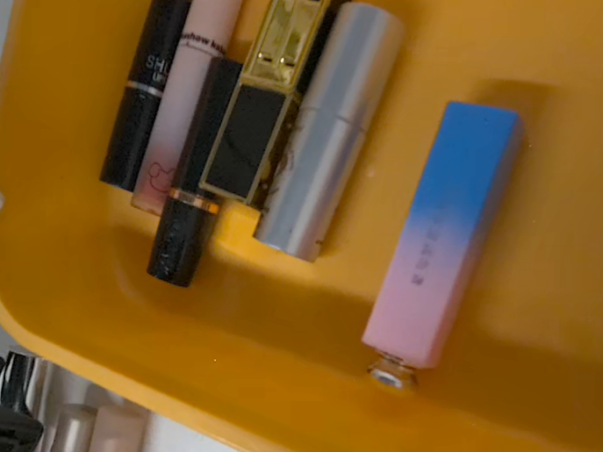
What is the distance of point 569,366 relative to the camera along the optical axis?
0.178 m

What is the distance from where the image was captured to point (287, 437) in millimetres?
146

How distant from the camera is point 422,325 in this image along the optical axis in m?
0.175

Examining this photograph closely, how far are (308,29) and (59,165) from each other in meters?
0.106

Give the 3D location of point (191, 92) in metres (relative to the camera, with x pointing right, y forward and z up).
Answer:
(-0.043, 0.228, 0.046)

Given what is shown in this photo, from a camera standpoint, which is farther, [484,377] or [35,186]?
[35,186]

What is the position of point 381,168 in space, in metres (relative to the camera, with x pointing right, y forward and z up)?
(0.025, 0.210, 0.016)

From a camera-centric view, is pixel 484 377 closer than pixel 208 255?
Yes

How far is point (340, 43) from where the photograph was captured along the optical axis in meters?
0.201

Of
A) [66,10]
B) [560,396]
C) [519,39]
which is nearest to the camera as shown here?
[560,396]

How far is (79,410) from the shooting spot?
0.230 m

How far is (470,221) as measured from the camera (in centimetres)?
17.5

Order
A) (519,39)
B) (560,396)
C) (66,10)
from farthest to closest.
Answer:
(66,10)
(519,39)
(560,396)

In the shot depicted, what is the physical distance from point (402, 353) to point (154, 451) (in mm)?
113

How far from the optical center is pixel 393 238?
204mm

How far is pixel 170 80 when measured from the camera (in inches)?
9.11

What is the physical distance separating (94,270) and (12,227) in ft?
0.124

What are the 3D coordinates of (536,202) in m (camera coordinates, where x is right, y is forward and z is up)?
(0.065, 0.189, 0.005)

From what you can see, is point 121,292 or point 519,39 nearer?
point 519,39

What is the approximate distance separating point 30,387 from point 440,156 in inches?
7.14

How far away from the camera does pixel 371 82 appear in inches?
7.90

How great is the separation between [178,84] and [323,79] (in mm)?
61

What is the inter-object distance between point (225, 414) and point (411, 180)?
0.316 ft
